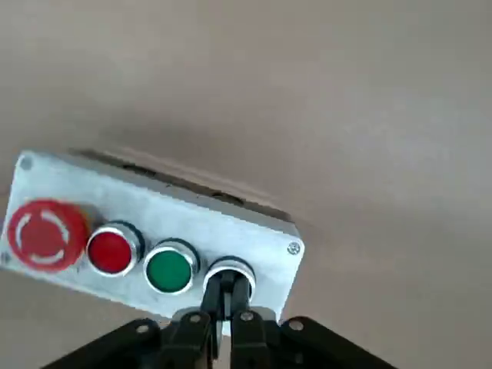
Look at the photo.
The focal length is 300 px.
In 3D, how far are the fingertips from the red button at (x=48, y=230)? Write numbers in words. Four inches
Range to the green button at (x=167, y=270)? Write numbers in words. Six inches
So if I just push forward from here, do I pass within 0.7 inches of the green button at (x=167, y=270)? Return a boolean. False
